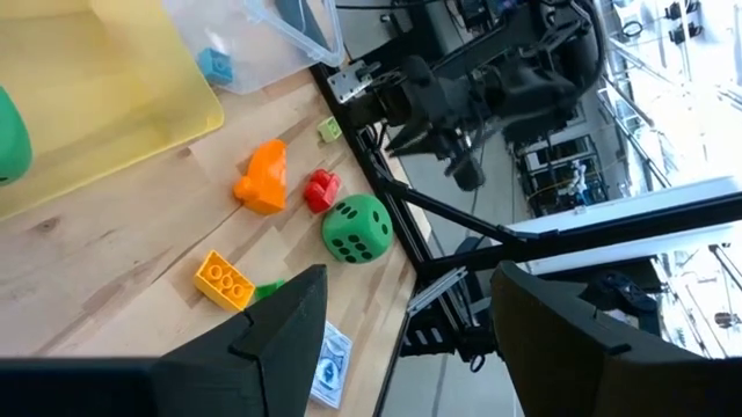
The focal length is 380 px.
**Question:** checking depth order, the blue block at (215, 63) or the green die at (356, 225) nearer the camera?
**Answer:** the blue block

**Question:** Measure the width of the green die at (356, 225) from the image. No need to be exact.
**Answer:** ~10 centimeters

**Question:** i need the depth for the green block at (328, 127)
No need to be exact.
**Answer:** ~63 centimeters

